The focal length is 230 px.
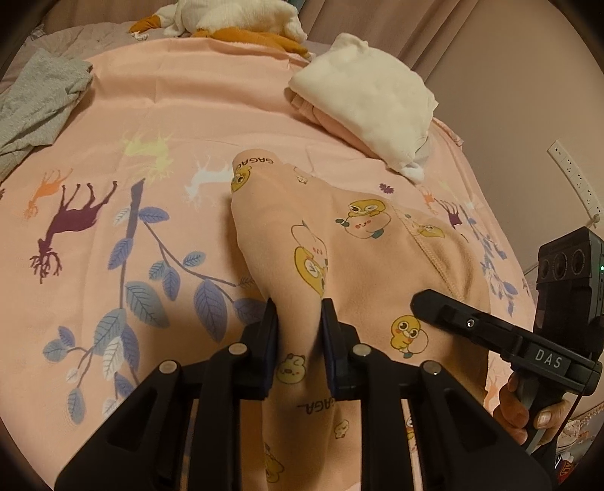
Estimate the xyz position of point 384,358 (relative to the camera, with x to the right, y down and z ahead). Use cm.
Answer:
(2.9, 3.9, 7.1)

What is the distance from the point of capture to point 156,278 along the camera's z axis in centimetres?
15.3

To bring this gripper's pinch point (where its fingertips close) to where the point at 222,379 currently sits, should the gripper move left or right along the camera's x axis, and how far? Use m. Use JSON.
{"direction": "left", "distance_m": 0.025}

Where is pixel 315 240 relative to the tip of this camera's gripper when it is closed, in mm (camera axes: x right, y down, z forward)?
(7, -40, 7)

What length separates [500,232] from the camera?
19.95 inches

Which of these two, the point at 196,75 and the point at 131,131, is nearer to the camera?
the point at 131,131

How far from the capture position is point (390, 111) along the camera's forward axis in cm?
33.3

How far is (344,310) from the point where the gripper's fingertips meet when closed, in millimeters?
28

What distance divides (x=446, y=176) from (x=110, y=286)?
67.1cm

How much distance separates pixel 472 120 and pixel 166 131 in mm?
1375

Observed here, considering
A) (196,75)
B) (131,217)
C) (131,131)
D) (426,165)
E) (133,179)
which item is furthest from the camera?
(426,165)

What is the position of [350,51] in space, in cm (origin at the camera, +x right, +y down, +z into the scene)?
(8.9, -37.1, 31.3)

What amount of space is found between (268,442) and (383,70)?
515mm

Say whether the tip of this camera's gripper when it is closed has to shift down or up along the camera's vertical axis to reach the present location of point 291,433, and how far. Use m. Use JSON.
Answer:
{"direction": "down", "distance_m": 0.048}

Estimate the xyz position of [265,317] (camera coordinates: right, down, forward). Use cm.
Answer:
(-1.6, 3.0, 9.6)

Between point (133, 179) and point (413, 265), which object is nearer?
point (413, 265)

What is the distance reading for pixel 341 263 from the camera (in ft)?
0.505

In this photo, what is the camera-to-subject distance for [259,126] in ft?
1.032

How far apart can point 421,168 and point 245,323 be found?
411 millimetres

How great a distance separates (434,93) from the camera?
103.9 centimetres

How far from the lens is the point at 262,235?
122mm

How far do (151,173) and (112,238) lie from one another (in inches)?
3.42

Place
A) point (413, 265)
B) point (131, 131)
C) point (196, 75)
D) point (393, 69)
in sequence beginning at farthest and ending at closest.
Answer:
point (393, 69)
point (196, 75)
point (131, 131)
point (413, 265)

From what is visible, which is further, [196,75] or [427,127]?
[427,127]

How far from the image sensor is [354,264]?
15.2cm

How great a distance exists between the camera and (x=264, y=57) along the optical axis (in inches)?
12.85

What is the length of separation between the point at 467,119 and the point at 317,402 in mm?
1436
